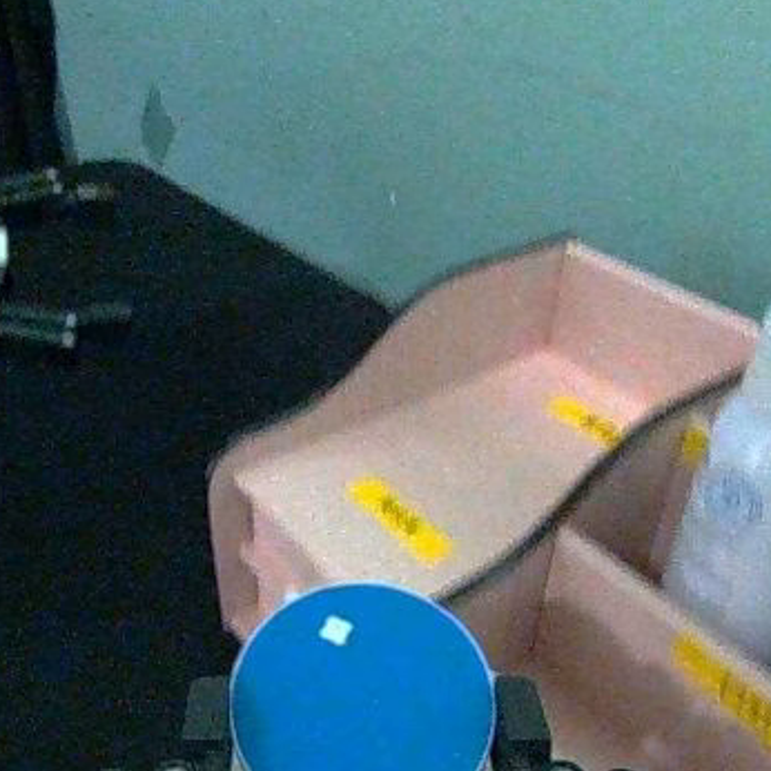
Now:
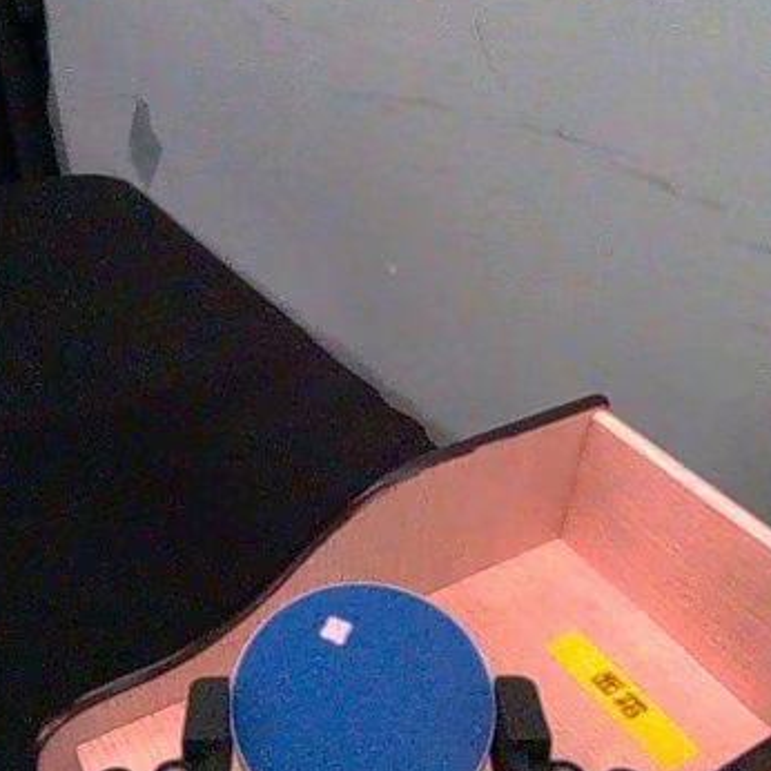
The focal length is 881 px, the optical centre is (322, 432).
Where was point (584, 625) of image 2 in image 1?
[571, 395]
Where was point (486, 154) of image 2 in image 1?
[467, 93]
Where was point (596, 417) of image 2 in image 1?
[568, 249]
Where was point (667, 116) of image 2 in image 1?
[602, 46]
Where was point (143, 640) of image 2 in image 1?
hidden
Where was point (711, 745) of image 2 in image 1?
hidden
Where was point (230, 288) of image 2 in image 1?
[245, 239]
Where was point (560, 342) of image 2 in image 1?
[532, 232]
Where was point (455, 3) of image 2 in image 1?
out of view
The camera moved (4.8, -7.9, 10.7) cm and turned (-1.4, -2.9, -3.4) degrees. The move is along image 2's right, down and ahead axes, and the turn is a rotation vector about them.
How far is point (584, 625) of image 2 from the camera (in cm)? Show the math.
Same point in image 1: (571, 395)
Lens distortion: small
Without the rotation = (571, 395) rotated by (1.4, 2.9, 3.4) degrees = (623, 389)
Disparity in y = 389 − 625 = -236 px
Pixels from centre = 389 − 432 = -43 px
Depth = (focal length × move down − pixels from centre × move ahead) ÷ disparity = (881 × (-7.9) − (-43) × 10.7) ÷ (-236) = (-6959.9 − (-460.1)) ÷ (-236) = -6499.8 ÷ (-236) = 27.5 cm
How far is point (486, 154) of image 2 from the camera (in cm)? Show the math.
Same point in image 1: (467, 93)
Lens distortion: small
Without the rotation = (467, 93) rotated by (1.4, 2.9, 3.4) degrees = (536, 75)
Disparity in y = 75 − 154 = -79 px
Pixels from centre = 75 − 432 = -357 px
Depth = (focal length × move down − pixels from centre × move ahead) ÷ disparity = (881 × (-7.9) − (-357) × 10.7) ÷ (-79) = (-6959.9 − (-3819.9)) ÷ (-79) = -3140 ÷ (-79) = 39.7 cm
